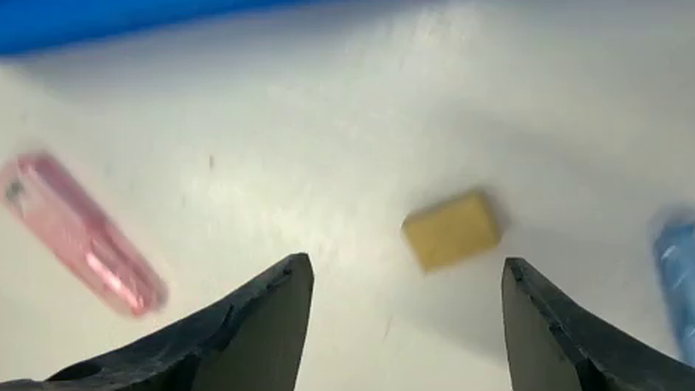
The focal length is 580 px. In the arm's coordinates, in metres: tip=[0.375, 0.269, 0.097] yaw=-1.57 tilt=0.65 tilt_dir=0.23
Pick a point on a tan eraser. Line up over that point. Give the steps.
Tan eraser: at (458, 229)
Where the gripper would land: (445, 202)
Offset right in the picture ~ 0.005 m
Offset up in the picture ~ -0.010 m
Picture right, in the arm's axes = (cos(yaw), sin(yaw)) = (cos(-1.57), sin(-1.57)) = (0.001, -1.000)
Picture up, in the arm's axes = (-sin(yaw), cos(yaw)) = (1.000, 0.001)
Move = offset right * picture right + offset up * picture up = 0.005 * (0.001, -1.000) + (-0.010) * (1.000, 0.001) = (-0.010, -0.005) m
New position = tip + move = (0.375, 0.269) + (-0.010, -0.005) = (0.365, 0.264) m
Distance to move = sqrt((-0.010)**2 + (-0.005)**2) = 0.011 m
Lined up before moving (within 0.02 m)? 0.011 < 0.02, so yes
